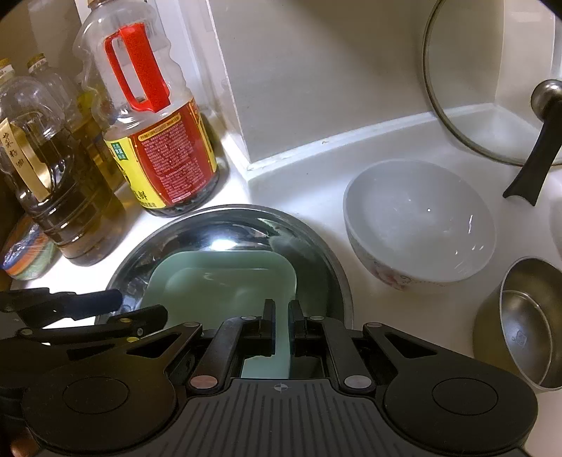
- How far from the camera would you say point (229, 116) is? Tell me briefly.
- 237 mm from the camera.
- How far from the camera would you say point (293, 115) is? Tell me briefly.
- 218 mm from the camera.
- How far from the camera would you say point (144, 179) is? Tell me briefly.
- 248 mm from the camera.
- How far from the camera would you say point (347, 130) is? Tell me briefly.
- 253 mm from the camera.
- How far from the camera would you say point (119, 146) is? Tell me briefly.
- 215 mm from the camera.
